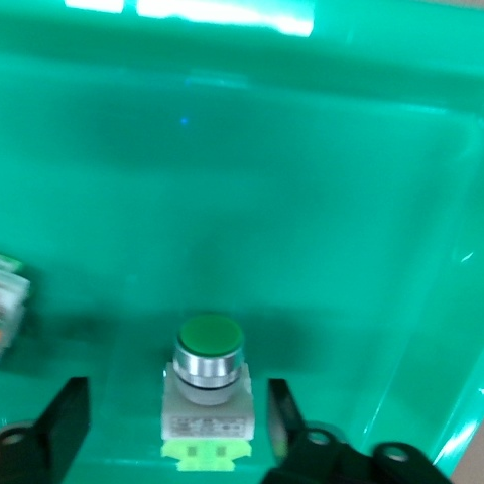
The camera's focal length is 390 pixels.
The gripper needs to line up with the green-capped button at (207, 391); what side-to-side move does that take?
1.2 centimeters right.
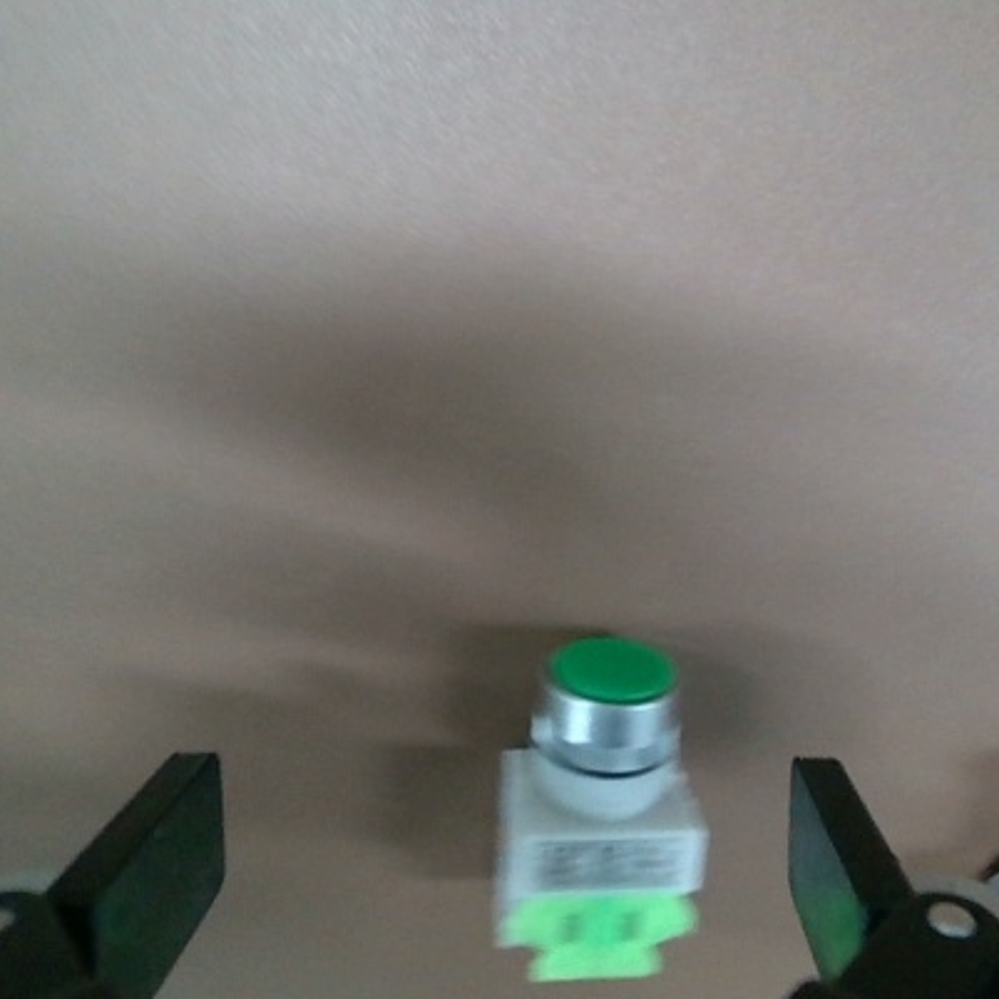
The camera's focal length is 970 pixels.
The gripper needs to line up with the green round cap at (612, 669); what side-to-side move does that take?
1.9 centimeters right.
